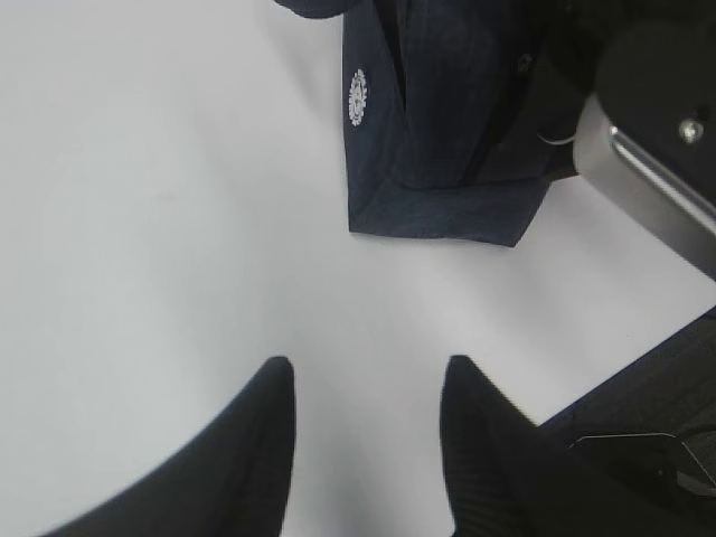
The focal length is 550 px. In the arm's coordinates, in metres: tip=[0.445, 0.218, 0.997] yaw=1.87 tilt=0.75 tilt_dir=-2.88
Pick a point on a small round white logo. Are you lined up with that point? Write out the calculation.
Small round white logo: pixel (359, 86)
Where the gripper would land if it went straight down: (348, 444)
Offset right in the image ~ 0.003 m
Offset up in the image ~ 0.211 m
Image right, in the arm's axes = (cos(yaw), sin(yaw)) = (cos(1.87), sin(1.87)) = (-0.295, 0.956)
Image up, in the arm's axes = (-sin(yaw), cos(yaw)) = (-0.956, -0.295)
Move = offset right * image right + offset up * image up = 0.003 * (-0.295, 0.956) + 0.211 * (-0.956, -0.295) = (-0.203, -0.059) m
Target = tip + move = (0.445, 0.218) + (-0.203, -0.059) = (0.242, 0.159) m
Distance to move = sqrt((-0.203)**2 + (-0.059)**2) = 0.211 m
Lined up (within 0.02 m)? 0.211 >= 0.02, so no
